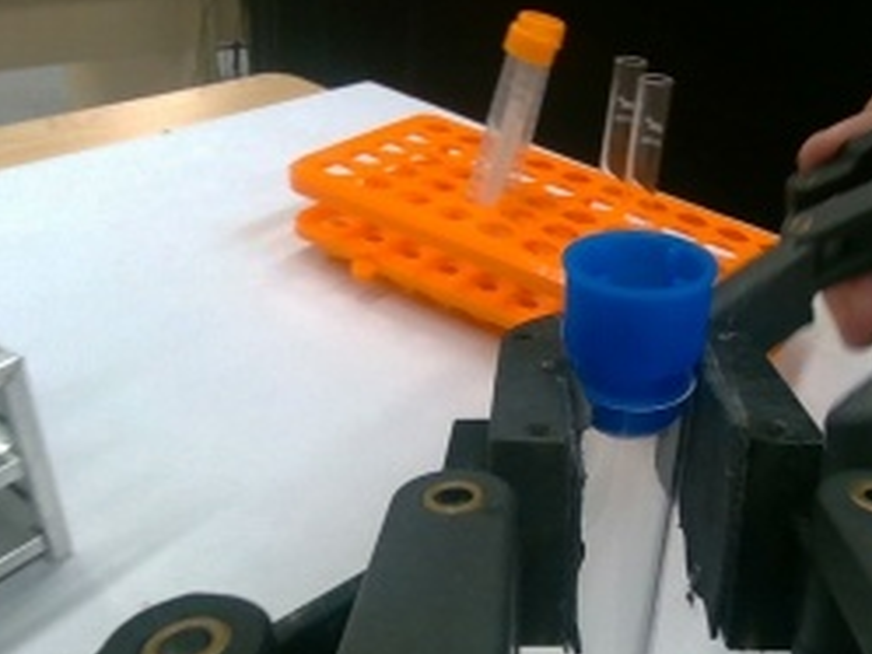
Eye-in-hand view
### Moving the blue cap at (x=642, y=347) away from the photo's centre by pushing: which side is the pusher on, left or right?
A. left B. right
A.

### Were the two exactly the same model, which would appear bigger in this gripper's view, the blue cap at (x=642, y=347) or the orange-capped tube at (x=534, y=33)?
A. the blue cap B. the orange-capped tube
A.

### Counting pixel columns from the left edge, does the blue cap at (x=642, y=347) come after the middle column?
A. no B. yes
B.

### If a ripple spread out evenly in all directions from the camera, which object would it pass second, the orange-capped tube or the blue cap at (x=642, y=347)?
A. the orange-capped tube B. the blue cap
A.

